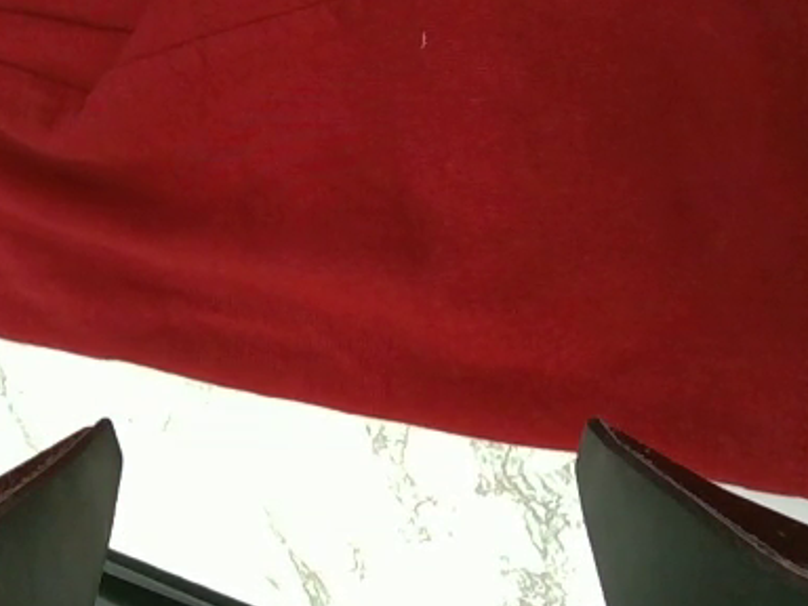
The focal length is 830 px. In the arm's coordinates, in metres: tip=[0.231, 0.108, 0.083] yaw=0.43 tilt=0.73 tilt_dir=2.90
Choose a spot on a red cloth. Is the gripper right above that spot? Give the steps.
Red cloth: at (497, 131)
Spot straight below the gripper: (514, 315)
Offset right in the picture ≈ -0.007 m
Offset up in the picture ≈ 0.044 m
Picture right, in the arm's axes = (cos(yaw), sin(yaw)) = (cos(0.43), sin(0.43)) = (0.909, 0.417)
Picture up, in the arm's axes = (-sin(yaw), cos(yaw)) = (-0.417, 0.909)
Move = offset right × picture right + offset up × picture up = -0.007 × (0.909, 0.417) + 0.044 × (-0.417, 0.909) = (-0.025, 0.037) m
Target = tip + move = (0.231, 0.108) + (-0.025, 0.037) = (0.206, 0.145) m
Distance to move = √((-0.025)² + 0.037²) = 0.045 m
Lined up (within 0.02 m)? 0.045 ≥ 0.02, so no
